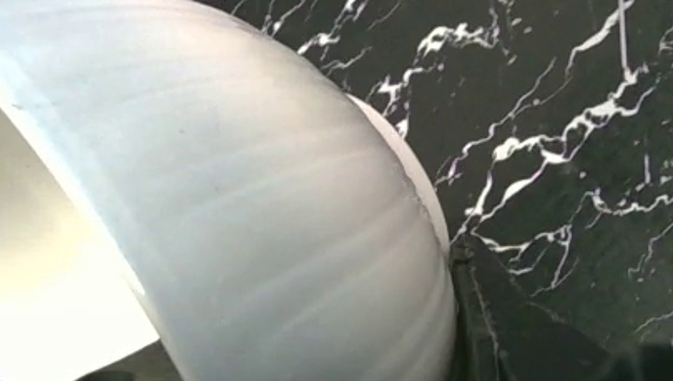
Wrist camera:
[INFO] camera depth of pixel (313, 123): 93mm.
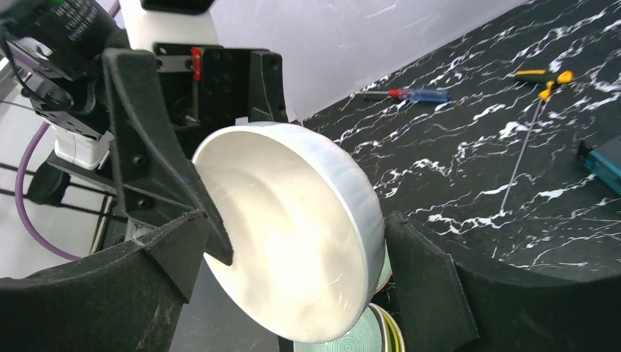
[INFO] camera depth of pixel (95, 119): 273mm.
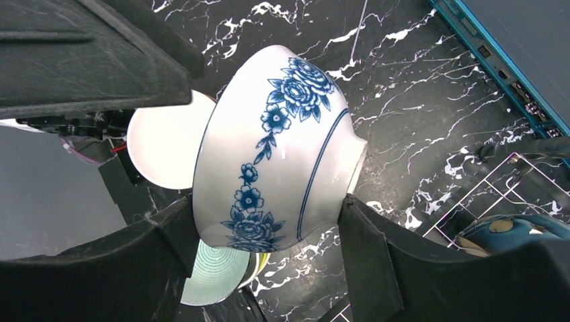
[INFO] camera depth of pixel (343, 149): 131mm.
